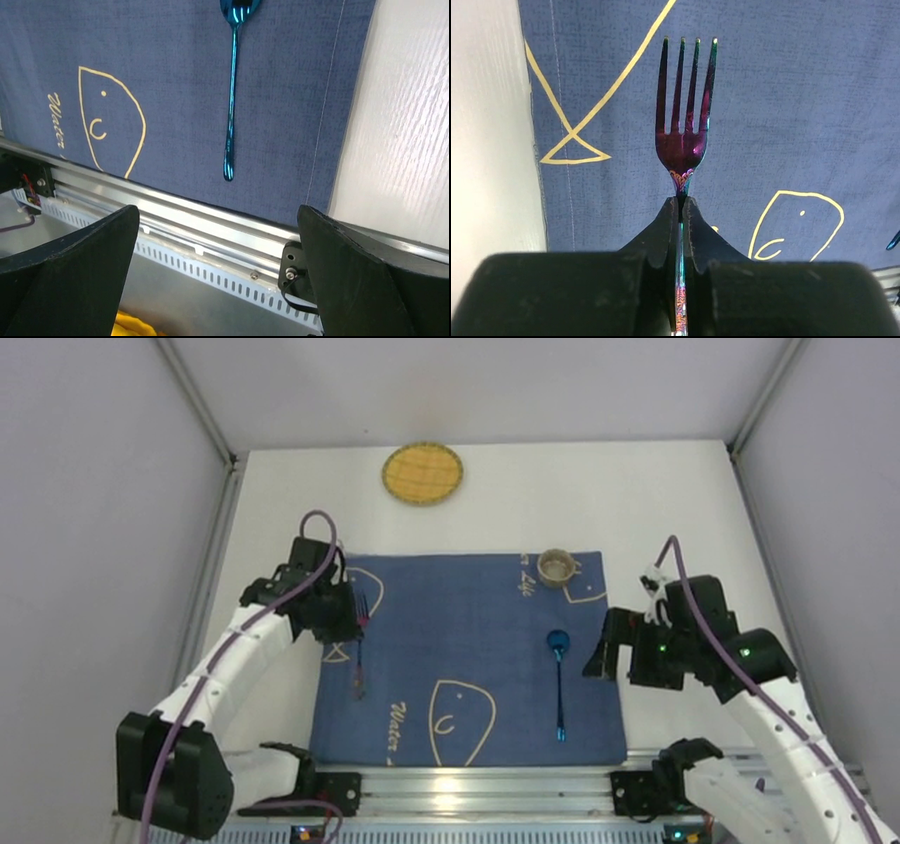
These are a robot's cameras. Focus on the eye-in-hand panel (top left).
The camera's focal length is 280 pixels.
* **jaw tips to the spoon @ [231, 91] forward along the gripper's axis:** 14.4 centimeters
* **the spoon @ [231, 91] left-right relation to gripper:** right
